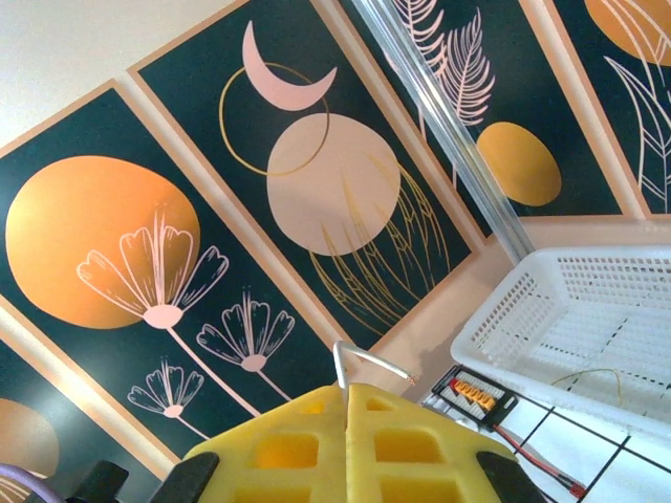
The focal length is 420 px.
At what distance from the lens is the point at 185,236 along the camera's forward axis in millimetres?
661

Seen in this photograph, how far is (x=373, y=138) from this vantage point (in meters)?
0.76

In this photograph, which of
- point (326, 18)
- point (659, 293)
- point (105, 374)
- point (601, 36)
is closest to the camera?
point (601, 36)

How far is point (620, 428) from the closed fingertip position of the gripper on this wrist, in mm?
554

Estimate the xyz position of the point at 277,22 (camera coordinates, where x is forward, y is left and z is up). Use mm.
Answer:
(684, 96, 389)

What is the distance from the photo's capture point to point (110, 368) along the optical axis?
63.8 cm

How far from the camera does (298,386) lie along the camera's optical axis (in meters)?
0.75

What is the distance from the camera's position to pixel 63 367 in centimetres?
61.6

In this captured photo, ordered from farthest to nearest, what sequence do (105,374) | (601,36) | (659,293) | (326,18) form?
1. (326,18)
2. (105,374)
3. (659,293)
4. (601,36)

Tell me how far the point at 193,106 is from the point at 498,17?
18.50 inches

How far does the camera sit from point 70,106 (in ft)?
1.93

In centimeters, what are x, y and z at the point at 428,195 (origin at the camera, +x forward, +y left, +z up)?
(80.9, -18.2, 11.8)

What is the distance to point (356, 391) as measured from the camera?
8.5 centimetres

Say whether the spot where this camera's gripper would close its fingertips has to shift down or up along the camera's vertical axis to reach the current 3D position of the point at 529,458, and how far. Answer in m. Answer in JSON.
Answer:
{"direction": "down", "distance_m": 0.228}

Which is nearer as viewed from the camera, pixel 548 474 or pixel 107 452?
pixel 548 474

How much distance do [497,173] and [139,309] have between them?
686 millimetres

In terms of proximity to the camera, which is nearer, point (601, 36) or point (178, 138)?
point (601, 36)

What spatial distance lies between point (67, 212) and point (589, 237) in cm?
85.0

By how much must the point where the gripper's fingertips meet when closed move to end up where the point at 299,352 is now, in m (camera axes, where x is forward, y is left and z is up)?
(0.651, 0.066, -0.139)

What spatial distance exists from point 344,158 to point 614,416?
0.54 metres

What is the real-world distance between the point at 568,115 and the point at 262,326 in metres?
0.58

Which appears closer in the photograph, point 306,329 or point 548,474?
point 548,474

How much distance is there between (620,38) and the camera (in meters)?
0.48

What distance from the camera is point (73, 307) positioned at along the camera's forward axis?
614mm

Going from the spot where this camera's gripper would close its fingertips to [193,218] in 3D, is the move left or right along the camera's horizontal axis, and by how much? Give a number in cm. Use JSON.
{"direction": "left", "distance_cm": 23.0}

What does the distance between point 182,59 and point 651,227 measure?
75.8cm

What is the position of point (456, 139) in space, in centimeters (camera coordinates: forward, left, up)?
(79.4, -23.3, 22.3)
